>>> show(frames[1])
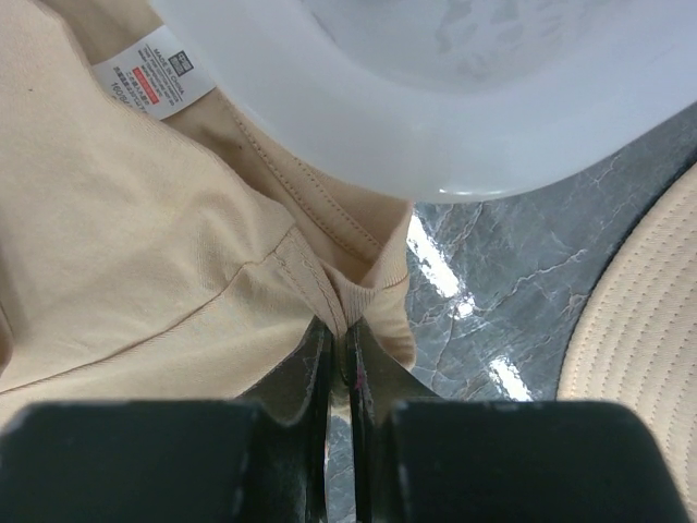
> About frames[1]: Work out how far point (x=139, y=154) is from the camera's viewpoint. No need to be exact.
13 centimetres.
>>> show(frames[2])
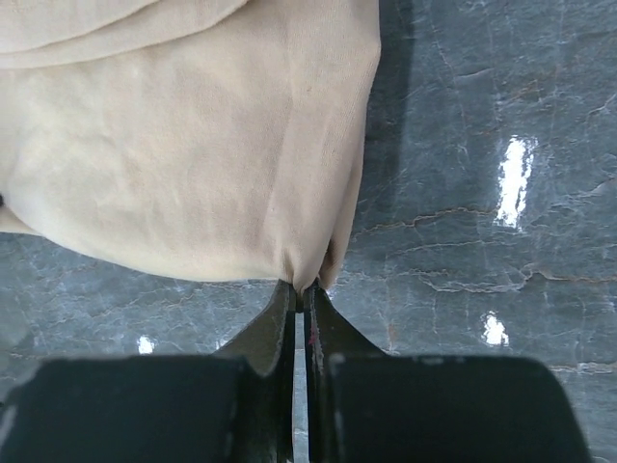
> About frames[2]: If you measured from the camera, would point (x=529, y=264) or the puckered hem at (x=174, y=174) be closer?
Point (x=529, y=264).
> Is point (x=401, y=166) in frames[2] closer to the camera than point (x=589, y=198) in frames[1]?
Yes.
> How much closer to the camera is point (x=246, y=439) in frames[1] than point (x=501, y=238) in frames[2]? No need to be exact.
10 centimetres.
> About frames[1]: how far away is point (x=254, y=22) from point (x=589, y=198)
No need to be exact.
16 centimetres.
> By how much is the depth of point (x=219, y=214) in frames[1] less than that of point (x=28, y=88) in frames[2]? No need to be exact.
6 centimetres.
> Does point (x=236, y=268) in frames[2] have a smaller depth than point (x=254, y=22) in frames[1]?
No.
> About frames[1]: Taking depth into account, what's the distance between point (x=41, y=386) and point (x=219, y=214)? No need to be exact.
10 centimetres.
